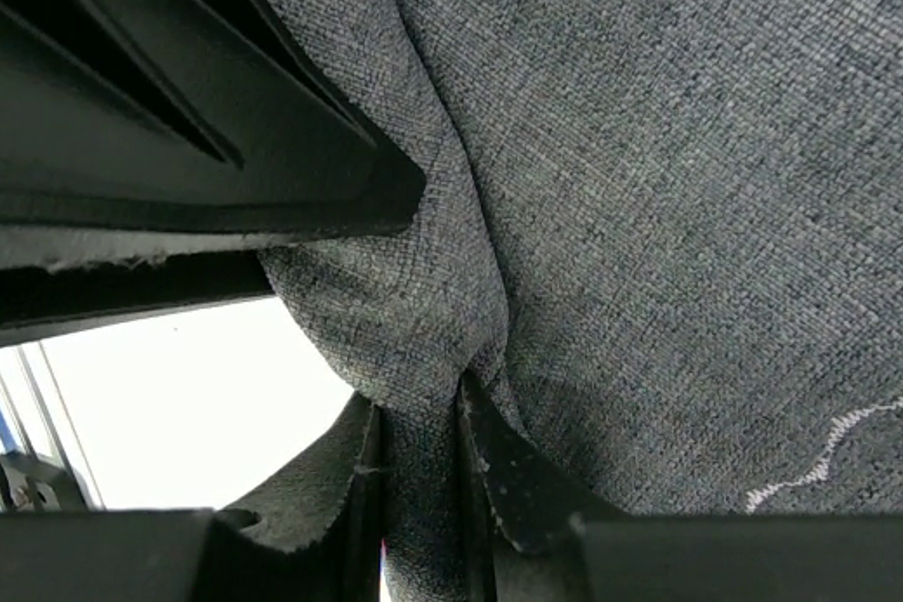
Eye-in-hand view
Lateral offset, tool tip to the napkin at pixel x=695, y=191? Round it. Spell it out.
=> Right: five centimetres
